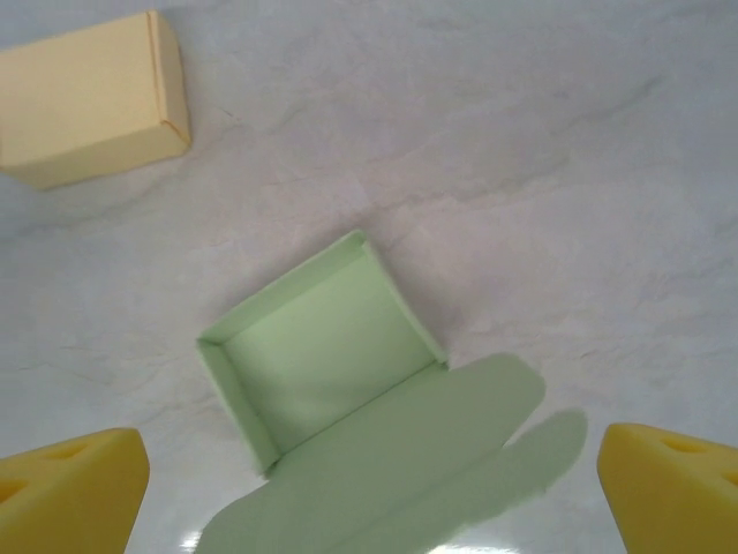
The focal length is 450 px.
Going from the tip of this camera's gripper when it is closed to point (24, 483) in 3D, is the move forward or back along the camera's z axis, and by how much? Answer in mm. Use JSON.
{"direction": "back", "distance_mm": 23}

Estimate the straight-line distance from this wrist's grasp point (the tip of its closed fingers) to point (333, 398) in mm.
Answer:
258

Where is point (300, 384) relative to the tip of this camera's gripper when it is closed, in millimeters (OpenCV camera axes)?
(-50, 47, 255)

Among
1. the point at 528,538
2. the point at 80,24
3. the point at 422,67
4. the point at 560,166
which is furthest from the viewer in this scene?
the point at 80,24

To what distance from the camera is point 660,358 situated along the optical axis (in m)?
0.32

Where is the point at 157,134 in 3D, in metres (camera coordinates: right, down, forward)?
(-0.164, -0.114, 0.358)

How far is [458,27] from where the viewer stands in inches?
14.85

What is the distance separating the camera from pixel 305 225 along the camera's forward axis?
367 millimetres

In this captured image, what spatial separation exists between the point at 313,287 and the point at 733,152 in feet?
1.10

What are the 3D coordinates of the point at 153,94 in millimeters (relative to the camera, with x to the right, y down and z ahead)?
(-164, -145, 353)

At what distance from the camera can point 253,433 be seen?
0.33 meters

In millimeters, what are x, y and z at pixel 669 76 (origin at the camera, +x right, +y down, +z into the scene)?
(239, -158, 351)

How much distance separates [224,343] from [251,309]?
0.04 m

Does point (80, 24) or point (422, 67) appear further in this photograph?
point (80, 24)

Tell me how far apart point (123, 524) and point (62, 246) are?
378 millimetres

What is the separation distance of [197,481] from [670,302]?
1.239ft

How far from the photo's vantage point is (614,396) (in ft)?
1.06

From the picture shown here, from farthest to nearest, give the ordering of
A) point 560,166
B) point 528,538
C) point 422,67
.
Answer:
point 422,67, point 560,166, point 528,538

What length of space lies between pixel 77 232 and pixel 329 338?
0.24m

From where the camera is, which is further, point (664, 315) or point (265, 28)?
point (265, 28)

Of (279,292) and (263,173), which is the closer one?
(279,292)

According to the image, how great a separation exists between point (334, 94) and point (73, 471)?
36.1cm

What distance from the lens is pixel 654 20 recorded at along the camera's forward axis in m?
0.36

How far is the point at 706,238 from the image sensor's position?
1.085 feet

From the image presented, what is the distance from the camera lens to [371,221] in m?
0.36

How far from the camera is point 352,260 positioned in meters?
0.36

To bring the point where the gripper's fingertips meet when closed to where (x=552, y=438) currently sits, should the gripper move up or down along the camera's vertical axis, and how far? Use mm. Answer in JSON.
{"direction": "down", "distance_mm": 79}
